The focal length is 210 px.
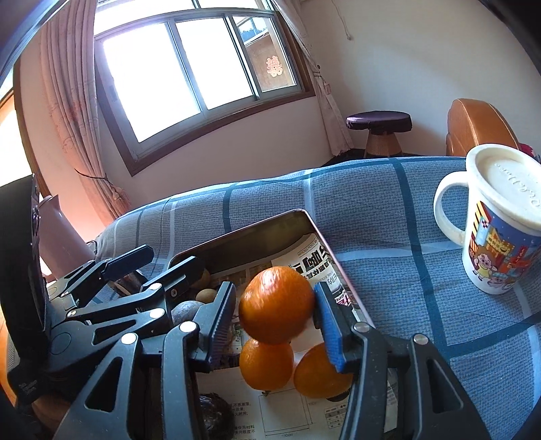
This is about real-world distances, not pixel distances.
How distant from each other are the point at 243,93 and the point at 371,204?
166.6 cm

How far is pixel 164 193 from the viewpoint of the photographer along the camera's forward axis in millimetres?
1120

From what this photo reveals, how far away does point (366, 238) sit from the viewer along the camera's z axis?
18.9 centimetres

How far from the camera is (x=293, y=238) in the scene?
0.214 metres

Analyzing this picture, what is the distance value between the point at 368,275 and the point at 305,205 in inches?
3.82

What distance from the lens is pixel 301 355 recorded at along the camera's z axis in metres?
0.130

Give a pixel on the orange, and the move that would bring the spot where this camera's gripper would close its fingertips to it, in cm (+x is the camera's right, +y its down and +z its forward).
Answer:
[276,310], offset (0.1, -0.3, -4.3)

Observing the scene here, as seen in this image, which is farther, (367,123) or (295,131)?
(295,131)

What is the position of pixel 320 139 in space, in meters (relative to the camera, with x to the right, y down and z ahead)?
(0.499, -0.975, 1.984)

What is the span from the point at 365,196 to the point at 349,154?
7.139 feet

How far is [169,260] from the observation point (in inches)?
10.94

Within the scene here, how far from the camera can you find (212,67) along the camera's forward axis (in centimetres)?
114.3

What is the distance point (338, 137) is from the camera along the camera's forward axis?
1.996 metres

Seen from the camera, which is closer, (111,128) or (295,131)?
(111,128)

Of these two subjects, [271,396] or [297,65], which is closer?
[271,396]

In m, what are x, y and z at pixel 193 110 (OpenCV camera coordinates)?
(-0.541, -0.844, 1.172)

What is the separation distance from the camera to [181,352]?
0.056 metres

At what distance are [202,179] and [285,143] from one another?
0.823 metres

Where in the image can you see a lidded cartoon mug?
(497, 244)
